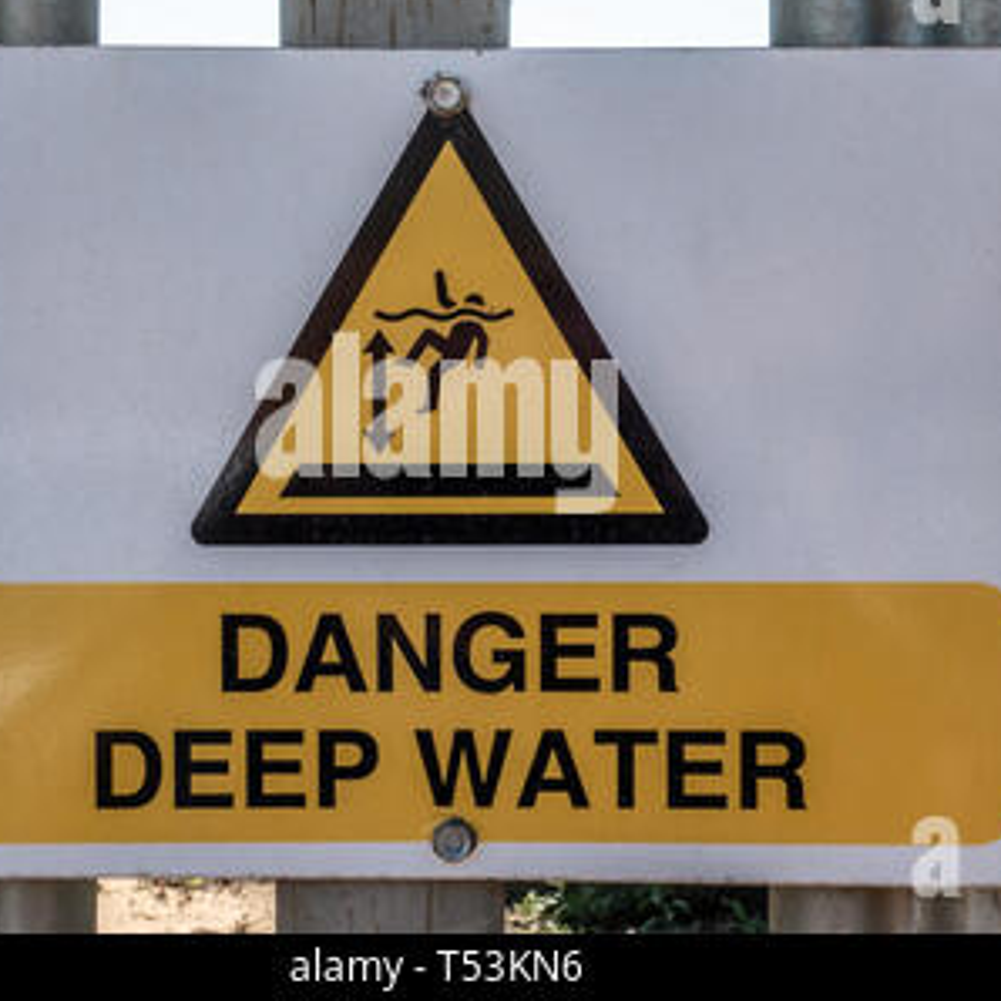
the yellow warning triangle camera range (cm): 51.9
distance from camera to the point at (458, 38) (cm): 52.9
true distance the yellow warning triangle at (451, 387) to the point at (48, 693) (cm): 16.0
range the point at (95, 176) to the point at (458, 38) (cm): 12.4
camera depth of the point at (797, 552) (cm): 51.9
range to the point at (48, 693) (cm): 52.5
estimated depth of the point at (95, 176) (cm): 52.6
